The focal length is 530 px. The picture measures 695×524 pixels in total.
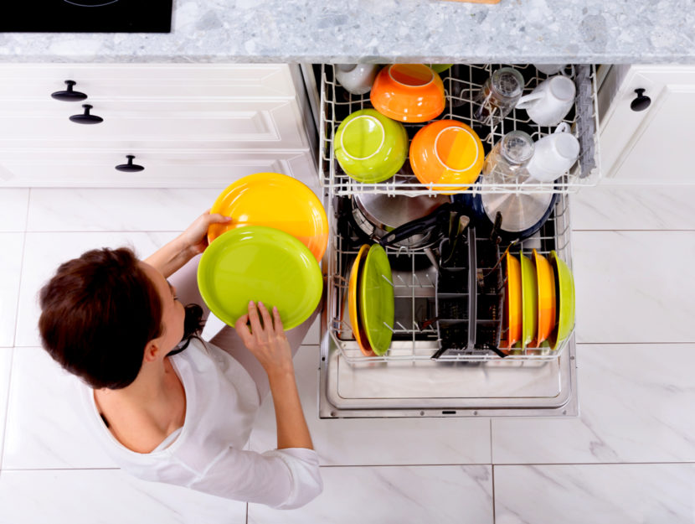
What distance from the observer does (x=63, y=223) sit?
68.8 inches

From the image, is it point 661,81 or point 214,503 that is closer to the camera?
point 661,81

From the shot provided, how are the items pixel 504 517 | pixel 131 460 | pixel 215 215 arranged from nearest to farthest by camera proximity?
pixel 131 460
pixel 215 215
pixel 504 517

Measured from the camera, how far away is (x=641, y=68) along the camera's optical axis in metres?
0.97

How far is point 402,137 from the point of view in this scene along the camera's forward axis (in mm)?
1021

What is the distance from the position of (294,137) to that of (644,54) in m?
0.75

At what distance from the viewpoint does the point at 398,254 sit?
48.4 inches

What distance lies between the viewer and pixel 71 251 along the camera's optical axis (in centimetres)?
174

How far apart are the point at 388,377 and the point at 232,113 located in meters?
0.70

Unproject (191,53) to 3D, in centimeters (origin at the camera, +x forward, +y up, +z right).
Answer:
(88, 34, -26)

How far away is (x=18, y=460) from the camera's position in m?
1.62

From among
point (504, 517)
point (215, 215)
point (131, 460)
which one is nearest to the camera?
point (131, 460)

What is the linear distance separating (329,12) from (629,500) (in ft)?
5.23

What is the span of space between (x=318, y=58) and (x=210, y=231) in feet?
1.58

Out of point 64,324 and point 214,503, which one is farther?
point 214,503

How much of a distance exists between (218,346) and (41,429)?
777 millimetres

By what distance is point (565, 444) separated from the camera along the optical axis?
162cm

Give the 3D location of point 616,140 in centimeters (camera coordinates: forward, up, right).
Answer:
(133, 30, 67)

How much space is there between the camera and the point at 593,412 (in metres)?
1.62

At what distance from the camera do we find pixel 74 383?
1025 mm

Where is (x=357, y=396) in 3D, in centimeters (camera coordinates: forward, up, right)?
(125, -32, 2)

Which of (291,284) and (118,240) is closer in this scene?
(291,284)

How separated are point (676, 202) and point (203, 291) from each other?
1519 mm
